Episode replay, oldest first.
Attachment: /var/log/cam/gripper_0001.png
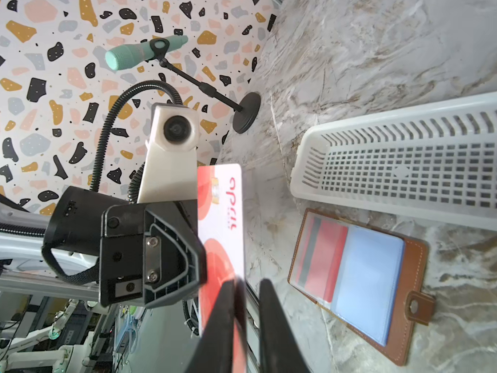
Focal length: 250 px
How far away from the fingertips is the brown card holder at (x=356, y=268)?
about 22.9 centimeters
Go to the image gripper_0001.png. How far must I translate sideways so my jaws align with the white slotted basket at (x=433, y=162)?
right by 19.7 centimeters
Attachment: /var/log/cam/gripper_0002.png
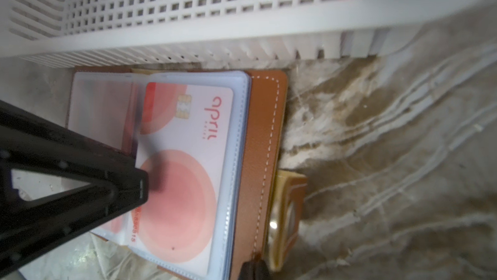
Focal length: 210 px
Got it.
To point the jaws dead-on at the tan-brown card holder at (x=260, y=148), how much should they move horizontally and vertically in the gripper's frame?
right by 0.4 centimeters, up by 4.8 centimeters
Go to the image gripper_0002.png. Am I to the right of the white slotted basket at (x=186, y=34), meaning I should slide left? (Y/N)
Y
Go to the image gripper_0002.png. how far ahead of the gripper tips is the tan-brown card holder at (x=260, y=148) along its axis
about 2.1 centimeters
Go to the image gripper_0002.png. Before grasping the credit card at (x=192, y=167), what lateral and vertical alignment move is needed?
left by 2.8 centimeters, up by 3.6 centimeters
